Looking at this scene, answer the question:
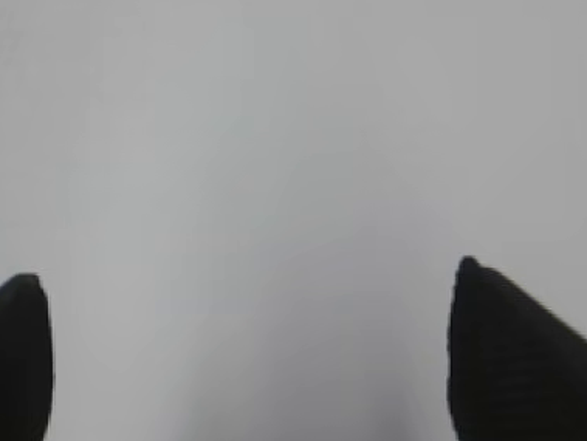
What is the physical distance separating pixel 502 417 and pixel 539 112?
1.125 ft

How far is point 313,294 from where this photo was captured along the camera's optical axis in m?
0.357

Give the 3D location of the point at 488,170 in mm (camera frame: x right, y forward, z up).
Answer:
(101, 397, 26)

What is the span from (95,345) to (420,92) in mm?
219

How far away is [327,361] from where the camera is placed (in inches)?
13.48

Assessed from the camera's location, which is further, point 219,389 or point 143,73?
point 143,73

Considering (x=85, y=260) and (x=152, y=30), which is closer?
(x=85, y=260)

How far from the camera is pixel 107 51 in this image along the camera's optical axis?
1.382 feet

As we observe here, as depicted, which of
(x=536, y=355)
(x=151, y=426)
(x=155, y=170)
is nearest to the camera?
(x=536, y=355)

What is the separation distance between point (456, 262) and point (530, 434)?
0.279 metres

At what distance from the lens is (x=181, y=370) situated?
1.102 ft

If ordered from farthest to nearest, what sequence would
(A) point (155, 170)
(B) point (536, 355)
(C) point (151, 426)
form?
(A) point (155, 170) > (C) point (151, 426) > (B) point (536, 355)

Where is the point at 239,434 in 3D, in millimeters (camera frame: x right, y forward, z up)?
(-23, 325, -89)

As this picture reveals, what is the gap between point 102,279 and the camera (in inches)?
13.93

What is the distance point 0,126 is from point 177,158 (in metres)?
0.095

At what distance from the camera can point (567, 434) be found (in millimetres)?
86

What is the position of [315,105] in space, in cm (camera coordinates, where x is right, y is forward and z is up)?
(1.2, 41.1, 6.3)

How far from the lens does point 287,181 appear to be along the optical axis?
0.386 meters

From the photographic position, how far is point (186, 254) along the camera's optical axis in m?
0.363

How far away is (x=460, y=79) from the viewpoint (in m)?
0.427

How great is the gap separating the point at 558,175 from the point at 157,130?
0.209 metres

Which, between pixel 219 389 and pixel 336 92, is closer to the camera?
pixel 219 389

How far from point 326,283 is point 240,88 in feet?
0.405
